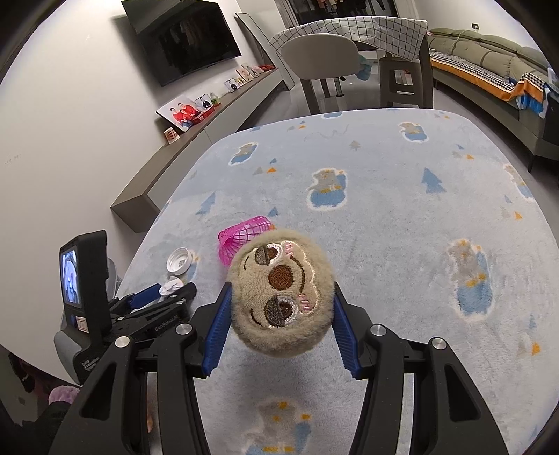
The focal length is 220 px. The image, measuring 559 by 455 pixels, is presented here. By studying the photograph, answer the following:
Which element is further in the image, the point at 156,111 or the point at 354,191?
the point at 156,111

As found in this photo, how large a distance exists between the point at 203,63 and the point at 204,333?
6.290 ft

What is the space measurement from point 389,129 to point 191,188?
1.364 feet

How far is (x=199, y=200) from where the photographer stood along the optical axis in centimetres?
37.4

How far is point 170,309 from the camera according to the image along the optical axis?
0.166 m

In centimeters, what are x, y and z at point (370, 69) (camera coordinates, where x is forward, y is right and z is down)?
(78.1, 46.3, -87.1)

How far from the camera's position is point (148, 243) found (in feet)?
1.135

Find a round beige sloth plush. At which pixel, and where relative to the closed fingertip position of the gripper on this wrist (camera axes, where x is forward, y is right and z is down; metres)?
[281,295], offset (-0.021, -0.001, -0.007)

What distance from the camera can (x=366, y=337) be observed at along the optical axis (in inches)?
2.92

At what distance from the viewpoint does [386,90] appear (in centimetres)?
105.1

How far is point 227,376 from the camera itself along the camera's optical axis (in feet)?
0.552

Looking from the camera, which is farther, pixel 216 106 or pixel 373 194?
pixel 216 106

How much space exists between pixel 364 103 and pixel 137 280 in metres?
2.159

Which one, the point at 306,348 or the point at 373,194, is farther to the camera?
the point at 373,194

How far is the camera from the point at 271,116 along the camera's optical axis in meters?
1.901

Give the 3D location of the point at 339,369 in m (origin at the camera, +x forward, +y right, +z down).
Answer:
(0.147, 0.048, 0.106)

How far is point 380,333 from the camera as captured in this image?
2.86 inches

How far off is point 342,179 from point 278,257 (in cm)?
21.0
